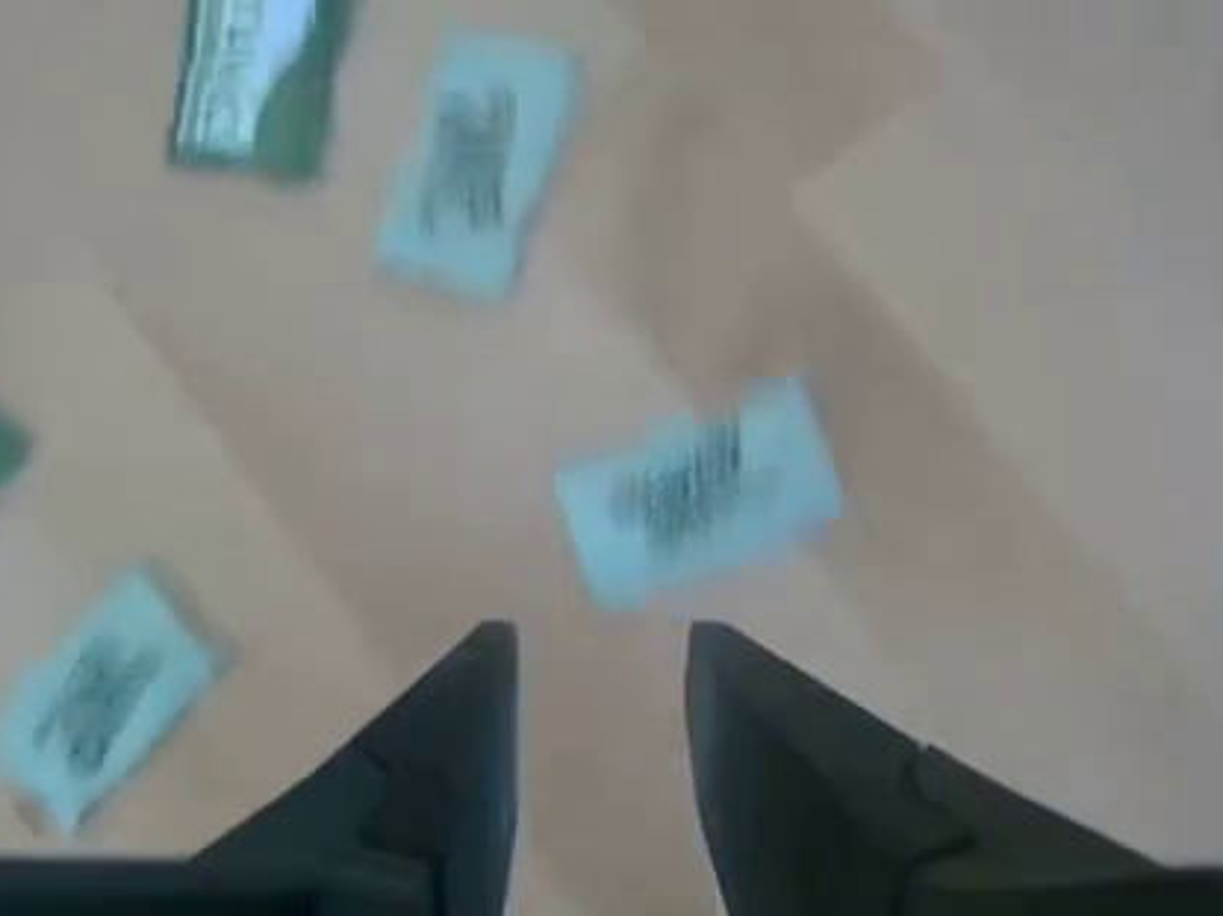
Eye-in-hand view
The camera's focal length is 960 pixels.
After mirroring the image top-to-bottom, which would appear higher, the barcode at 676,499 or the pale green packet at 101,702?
the pale green packet

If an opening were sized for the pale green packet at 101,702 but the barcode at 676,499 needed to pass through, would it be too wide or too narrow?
too wide

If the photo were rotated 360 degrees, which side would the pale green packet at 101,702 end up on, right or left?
left

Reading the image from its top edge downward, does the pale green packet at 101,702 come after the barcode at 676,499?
yes

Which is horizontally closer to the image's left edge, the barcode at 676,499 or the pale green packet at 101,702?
the pale green packet

